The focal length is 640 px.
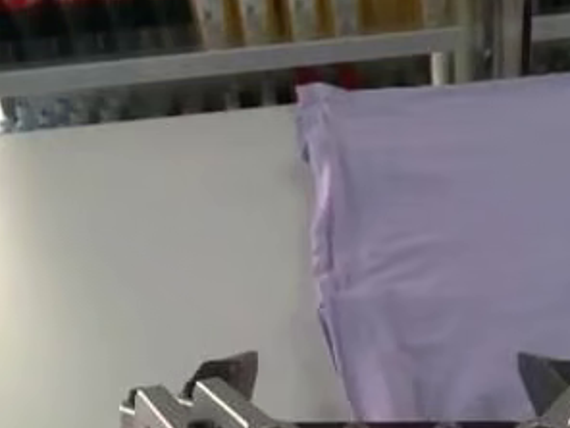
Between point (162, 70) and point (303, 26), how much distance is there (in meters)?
0.24

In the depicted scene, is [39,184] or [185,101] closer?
[39,184]

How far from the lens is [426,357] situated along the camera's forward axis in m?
0.26

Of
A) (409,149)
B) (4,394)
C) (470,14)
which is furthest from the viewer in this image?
(470,14)

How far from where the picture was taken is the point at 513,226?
13.24 inches

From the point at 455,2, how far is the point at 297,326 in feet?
2.83

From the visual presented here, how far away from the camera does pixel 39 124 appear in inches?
50.42

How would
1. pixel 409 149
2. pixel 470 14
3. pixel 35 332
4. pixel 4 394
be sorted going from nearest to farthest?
1. pixel 4 394
2. pixel 35 332
3. pixel 409 149
4. pixel 470 14

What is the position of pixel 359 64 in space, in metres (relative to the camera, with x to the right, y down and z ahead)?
(0.152, -0.300, 1.271)

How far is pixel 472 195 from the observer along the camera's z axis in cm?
37.1

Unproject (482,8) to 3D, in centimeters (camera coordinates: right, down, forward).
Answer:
(30.8, -31.9, 95.8)

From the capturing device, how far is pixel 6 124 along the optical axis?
128.8cm

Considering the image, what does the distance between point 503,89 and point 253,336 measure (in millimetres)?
344

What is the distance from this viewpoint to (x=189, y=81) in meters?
1.31

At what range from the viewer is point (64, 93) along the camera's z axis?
4.296 ft

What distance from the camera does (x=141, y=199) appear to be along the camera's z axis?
1.372 ft

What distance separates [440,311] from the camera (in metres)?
0.28

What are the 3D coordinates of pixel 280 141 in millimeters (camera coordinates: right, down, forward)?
(-2, -54, 478)

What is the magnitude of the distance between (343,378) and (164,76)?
87.5 cm

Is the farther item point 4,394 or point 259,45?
point 259,45

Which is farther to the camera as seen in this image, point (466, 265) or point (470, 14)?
point (470, 14)

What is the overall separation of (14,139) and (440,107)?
0.35 meters

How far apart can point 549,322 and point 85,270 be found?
0.778 ft
